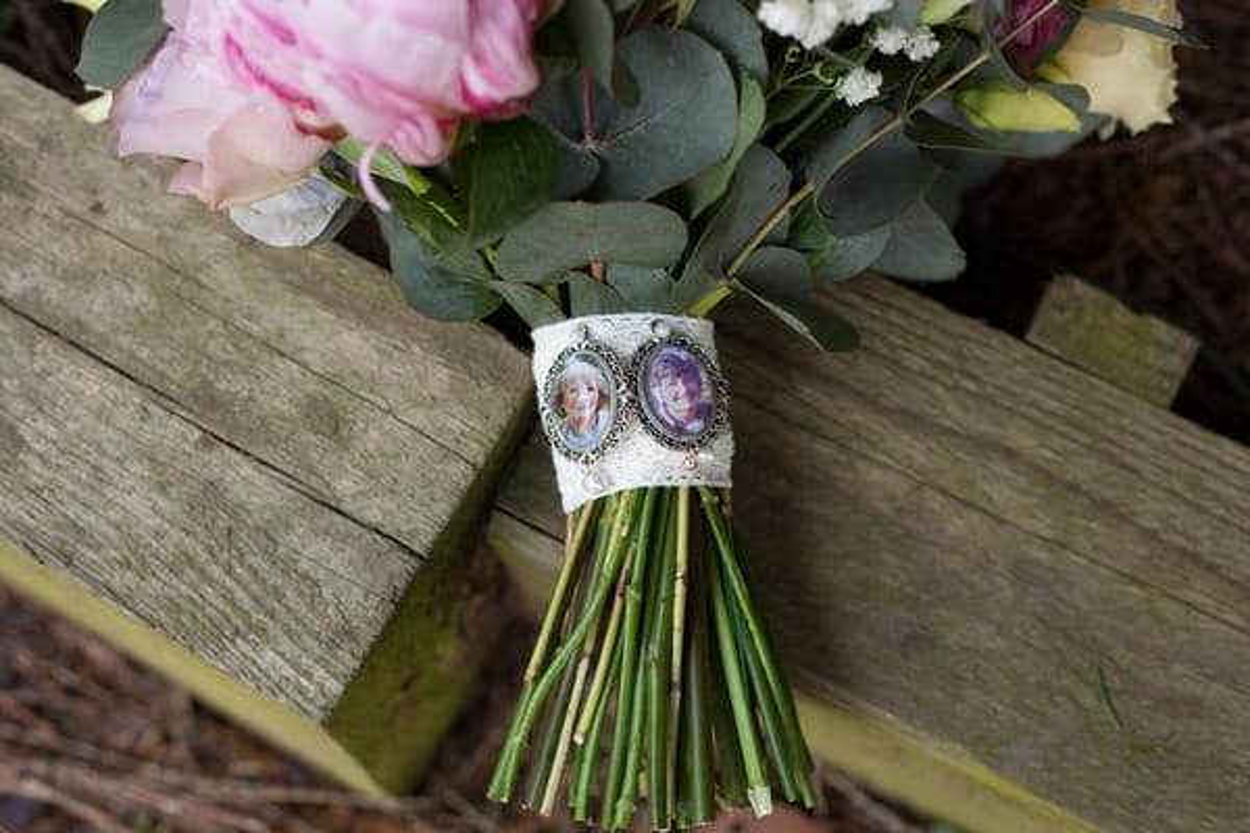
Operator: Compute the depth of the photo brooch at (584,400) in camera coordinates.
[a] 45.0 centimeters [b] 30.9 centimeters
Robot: [a]
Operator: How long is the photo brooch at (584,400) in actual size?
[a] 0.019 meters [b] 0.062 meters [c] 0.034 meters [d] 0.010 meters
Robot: [c]
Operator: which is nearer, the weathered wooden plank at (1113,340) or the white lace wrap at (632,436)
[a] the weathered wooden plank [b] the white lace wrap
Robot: [b]
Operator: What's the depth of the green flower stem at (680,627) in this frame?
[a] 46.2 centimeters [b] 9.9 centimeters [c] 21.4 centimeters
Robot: [a]
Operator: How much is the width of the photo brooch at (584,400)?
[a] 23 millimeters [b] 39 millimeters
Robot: [a]
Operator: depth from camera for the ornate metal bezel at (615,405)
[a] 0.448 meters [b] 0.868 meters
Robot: [a]
